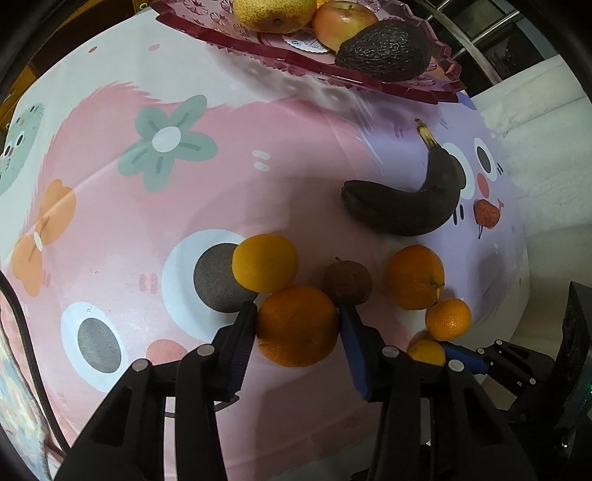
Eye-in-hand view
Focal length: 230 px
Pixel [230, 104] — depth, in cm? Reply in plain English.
Relative to the camera, pixel [230, 104] sits at a depth of 13.6 centimeters.
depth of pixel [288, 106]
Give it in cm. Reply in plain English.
Pixel [288, 106] has a depth from the camera of 14.7 centimeters.
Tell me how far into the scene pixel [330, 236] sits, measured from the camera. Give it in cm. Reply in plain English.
Pixel [330, 236] is at a depth of 14.8 centimeters.
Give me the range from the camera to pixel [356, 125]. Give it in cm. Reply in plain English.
By my estimate, pixel [356, 125] is 16.0 centimeters from the camera.
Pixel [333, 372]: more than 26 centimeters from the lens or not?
no
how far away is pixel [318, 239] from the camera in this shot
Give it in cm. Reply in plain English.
By my estimate, pixel [318, 239] is 14.6 centimeters from the camera.
